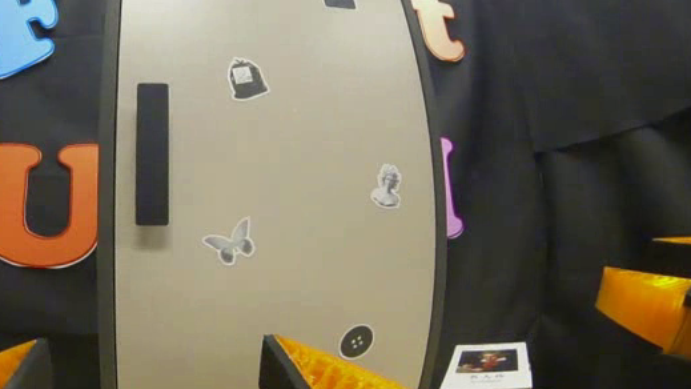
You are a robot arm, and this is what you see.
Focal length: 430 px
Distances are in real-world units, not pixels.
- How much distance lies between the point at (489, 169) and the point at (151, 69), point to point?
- Roughly 103.9 cm.
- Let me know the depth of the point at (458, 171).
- The point at (458, 171) sits about 120.3 cm away.
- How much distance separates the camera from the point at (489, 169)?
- That's 121.7 cm.
